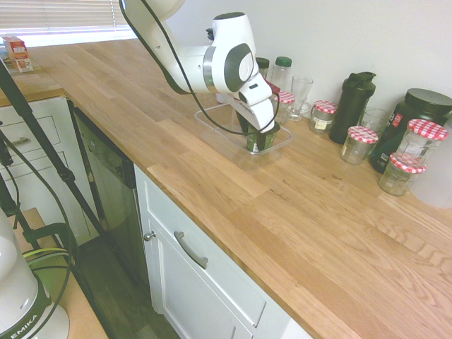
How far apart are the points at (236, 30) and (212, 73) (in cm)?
10.5
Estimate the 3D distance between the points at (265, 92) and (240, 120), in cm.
19.0
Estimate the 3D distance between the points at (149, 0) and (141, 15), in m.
0.048
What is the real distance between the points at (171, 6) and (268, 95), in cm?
31.1
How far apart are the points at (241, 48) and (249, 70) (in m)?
0.048
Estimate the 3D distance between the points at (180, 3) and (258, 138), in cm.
41.0
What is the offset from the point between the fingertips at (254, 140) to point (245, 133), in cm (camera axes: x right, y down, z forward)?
-2.6, -2.6, 2.1
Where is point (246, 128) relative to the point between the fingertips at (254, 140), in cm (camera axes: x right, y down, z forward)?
-2.2, -3.9, 1.2
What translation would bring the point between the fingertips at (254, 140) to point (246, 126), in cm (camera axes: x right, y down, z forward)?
-2.2, -4.5, 0.7
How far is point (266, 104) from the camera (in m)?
0.637
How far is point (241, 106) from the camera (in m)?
0.716
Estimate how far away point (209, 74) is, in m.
0.538
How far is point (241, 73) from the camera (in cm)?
54.3
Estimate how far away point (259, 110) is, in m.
0.635
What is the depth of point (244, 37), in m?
0.568
